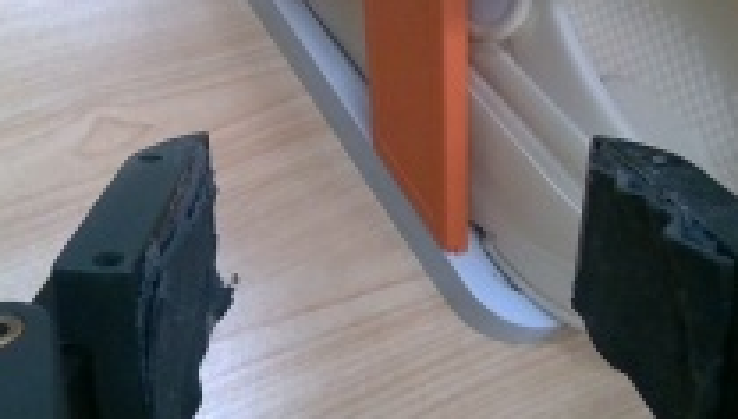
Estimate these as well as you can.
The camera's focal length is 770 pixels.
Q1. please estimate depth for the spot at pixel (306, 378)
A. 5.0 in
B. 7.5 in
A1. B. 7.5 in

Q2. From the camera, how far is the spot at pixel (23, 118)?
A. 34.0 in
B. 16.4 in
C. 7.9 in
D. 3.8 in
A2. C. 7.9 in

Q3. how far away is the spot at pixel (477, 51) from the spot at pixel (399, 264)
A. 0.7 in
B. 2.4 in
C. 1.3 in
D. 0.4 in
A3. B. 2.4 in

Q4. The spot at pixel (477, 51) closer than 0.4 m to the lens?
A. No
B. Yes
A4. B. Yes

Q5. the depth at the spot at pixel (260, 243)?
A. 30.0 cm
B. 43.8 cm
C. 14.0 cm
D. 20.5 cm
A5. D. 20.5 cm

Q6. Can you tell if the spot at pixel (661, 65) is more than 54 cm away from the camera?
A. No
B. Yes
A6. A. No

